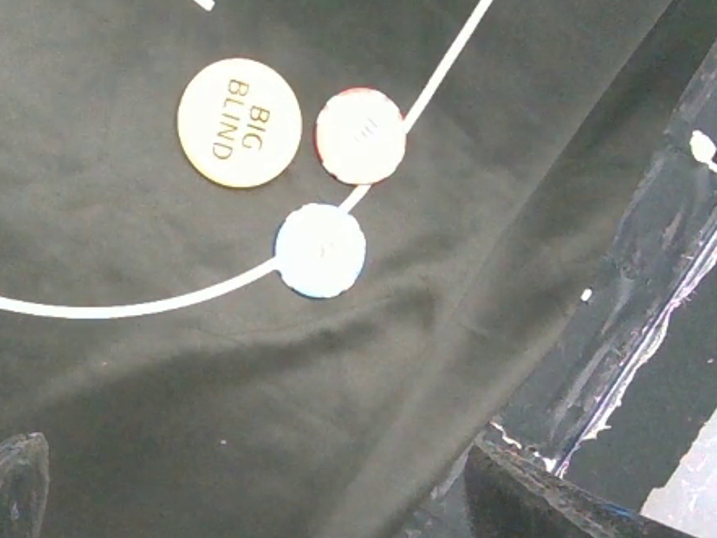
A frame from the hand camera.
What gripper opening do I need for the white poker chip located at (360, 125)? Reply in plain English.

The breadth of the white poker chip located at (360, 125) is about 3.9 centimeters.

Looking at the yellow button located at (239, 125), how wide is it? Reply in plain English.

From the image, the width of the yellow button located at (239, 125) is estimated at 5.0 centimeters.

